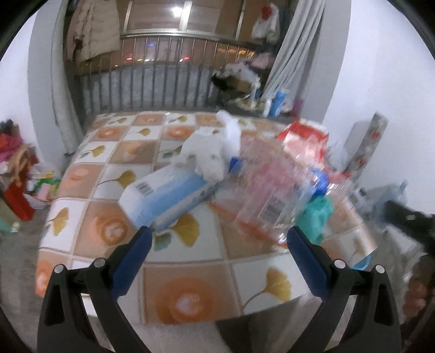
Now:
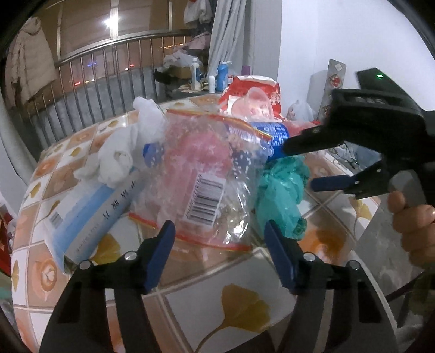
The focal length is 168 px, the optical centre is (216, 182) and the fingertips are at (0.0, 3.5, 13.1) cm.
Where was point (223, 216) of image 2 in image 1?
[281, 223]
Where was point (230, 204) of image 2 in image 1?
[286, 216]
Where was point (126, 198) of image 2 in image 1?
[208, 191]
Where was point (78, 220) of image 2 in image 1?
[173, 196]
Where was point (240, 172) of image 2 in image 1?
[296, 199]
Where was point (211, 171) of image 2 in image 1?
[280, 193]
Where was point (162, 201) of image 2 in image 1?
[244, 203]
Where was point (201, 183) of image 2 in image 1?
[272, 199]
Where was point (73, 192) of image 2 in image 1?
[162, 171]
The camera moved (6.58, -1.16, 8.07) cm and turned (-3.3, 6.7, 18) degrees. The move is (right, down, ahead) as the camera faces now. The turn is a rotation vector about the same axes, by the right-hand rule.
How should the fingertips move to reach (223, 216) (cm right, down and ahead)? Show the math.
In image 1: (281, 223)
Lens distortion: too large to triangulate
Estimated depth ≈ 13.8 cm
Right of the camera = (x - centre x) × depth / focal length = (223 - 216) × 13.8 / 168 = 0.6 cm
Down from the camera = (y - centre y) × depth / focal length = (216 - 182) × 13.8 / 168 = 2.8 cm
Offset = (right, down, depth) - fingertips = (0.6, 2.8, 13.8) - (0.0, 3.5, 13.1) = (0.6, -0.7, 0.7) cm
Between the fingers? maybe
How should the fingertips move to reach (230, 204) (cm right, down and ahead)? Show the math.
In image 1: (286, 216)
Lens distortion: too large to triangulate
Estimated depth ≈ 14.2 cm
Right of the camera = (x - centre x) × depth / focal length = (230 - 216) × 14.2 / 168 = 1.2 cm
Down from the camera = (y - centre y) × depth / focal length = (204 - 182) × 14.2 / 168 = 1.9 cm
Offset = (right, down, depth) - fingertips = (1.2, 1.9, 14.2) - (0.0, 3.5, 13.1) = (1.2, -1.6, 1.1) cm
Between the fingers? no
